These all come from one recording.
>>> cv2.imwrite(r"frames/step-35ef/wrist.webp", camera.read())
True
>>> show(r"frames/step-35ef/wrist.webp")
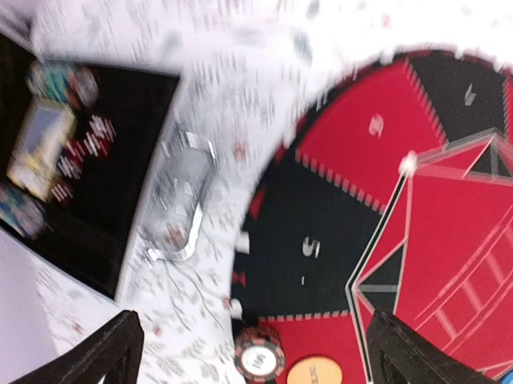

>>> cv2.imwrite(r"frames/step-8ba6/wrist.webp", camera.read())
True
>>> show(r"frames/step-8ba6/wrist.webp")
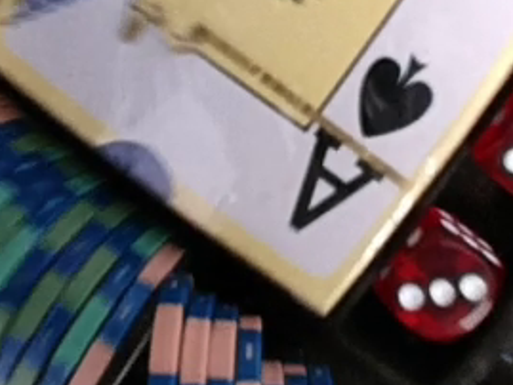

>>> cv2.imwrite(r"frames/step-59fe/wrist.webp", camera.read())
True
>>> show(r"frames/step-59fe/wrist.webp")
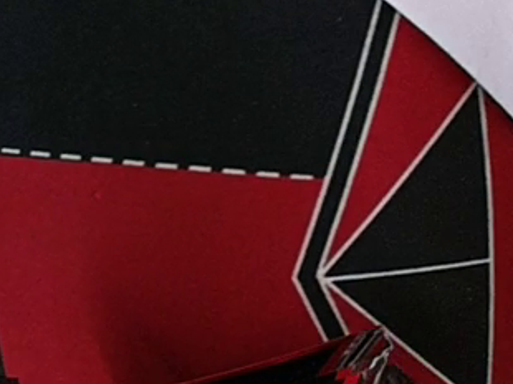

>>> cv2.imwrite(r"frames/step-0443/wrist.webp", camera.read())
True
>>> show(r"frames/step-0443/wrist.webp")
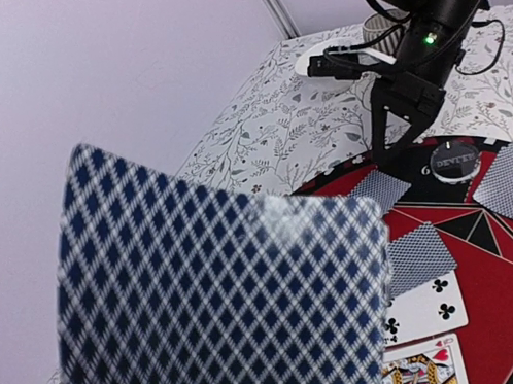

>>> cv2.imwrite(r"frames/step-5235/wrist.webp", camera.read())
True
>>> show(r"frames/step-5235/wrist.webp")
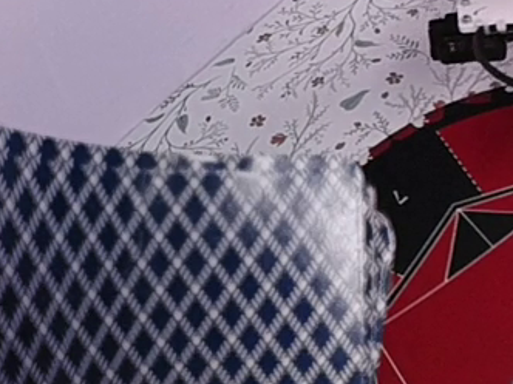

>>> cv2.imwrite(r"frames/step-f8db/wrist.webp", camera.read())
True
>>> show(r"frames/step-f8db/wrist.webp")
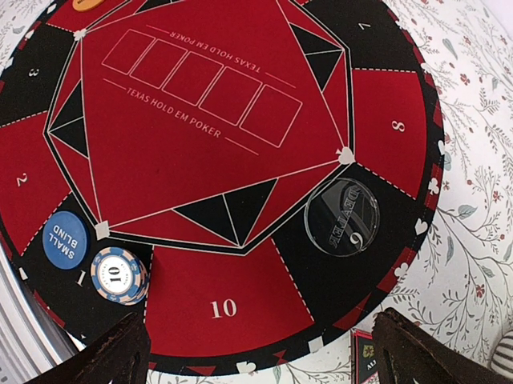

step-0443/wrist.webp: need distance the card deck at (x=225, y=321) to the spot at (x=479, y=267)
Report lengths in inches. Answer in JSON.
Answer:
{"estimate_in": 12}
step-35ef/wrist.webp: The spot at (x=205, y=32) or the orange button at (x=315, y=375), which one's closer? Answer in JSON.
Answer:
{"estimate": "orange button at (x=315, y=375)"}
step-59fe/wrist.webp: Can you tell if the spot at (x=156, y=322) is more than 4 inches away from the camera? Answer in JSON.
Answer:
{"estimate": true}
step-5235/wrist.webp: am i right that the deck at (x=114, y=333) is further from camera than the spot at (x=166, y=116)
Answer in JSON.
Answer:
{"estimate": false}
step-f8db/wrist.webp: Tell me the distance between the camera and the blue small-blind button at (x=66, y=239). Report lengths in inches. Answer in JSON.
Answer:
{"estimate_in": 7}
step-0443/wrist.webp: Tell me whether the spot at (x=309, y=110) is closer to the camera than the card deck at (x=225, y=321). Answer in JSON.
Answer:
{"estimate": false}
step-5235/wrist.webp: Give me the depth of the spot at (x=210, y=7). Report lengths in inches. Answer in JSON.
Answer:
{"estimate_in": 23}
